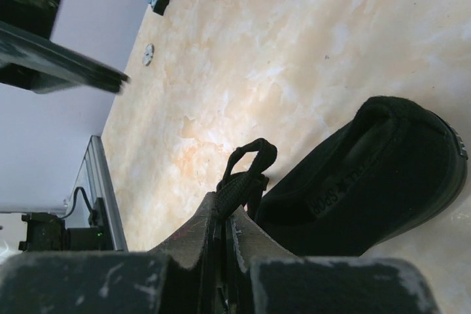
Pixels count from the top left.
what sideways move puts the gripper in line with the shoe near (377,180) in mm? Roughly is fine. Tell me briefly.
Should be 68 millimetres to the right.
